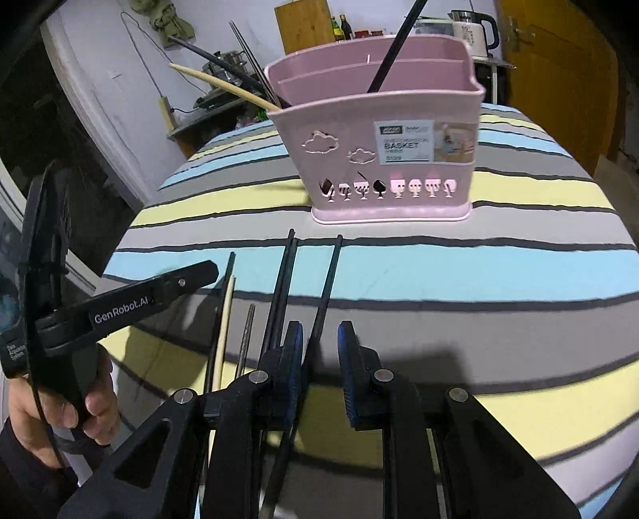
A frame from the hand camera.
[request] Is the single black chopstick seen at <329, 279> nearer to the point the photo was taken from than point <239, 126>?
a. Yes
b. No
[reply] a
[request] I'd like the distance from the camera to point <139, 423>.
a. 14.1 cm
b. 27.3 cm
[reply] a
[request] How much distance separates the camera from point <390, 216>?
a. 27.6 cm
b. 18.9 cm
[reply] b
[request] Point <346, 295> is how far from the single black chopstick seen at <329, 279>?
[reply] 1.9 cm.
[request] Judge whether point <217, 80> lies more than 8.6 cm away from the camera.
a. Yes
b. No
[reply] a
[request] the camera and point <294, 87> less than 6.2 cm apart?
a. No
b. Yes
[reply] a
